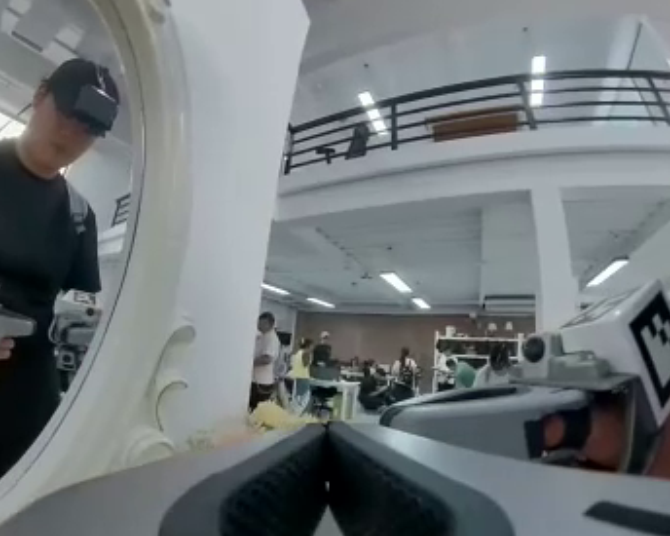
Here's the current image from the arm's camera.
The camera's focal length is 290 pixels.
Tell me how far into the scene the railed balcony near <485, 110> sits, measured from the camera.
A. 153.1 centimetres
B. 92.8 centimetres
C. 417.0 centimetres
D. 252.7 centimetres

D. 252.7 centimetres

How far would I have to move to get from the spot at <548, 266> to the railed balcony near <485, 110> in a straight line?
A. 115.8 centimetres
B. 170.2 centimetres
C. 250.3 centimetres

B. 170.2 centimetres

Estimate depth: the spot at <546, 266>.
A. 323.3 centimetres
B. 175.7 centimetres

B. 175.7 centimetres

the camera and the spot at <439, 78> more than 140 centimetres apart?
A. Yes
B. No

A. Yes

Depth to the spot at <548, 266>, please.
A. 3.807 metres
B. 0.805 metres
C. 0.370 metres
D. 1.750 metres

D. 1.750 metres

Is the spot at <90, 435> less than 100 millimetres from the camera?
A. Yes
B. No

B. No

